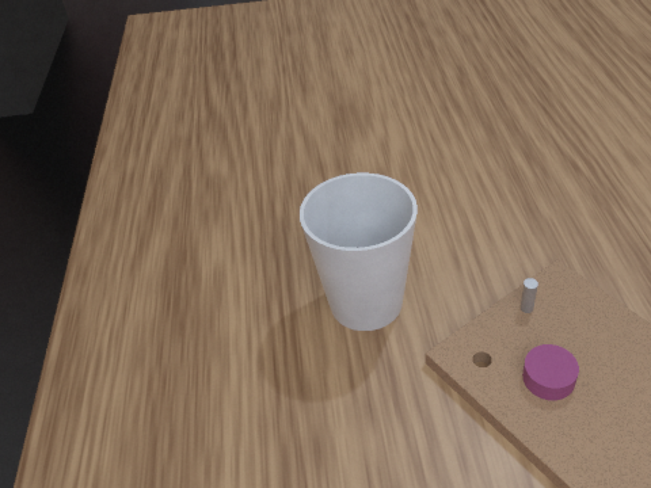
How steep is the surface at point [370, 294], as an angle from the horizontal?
83°.

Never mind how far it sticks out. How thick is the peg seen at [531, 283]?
11 millimetres.

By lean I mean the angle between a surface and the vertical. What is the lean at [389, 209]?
7°.

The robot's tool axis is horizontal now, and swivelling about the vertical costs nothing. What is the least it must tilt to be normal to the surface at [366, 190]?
7°.

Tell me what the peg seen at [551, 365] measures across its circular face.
38 millimetres.

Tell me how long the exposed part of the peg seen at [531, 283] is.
29 millimetres.

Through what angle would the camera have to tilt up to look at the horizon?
44°.

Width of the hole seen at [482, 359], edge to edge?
15 millimetres.

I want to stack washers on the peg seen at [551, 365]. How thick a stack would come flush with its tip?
15 millimetres.

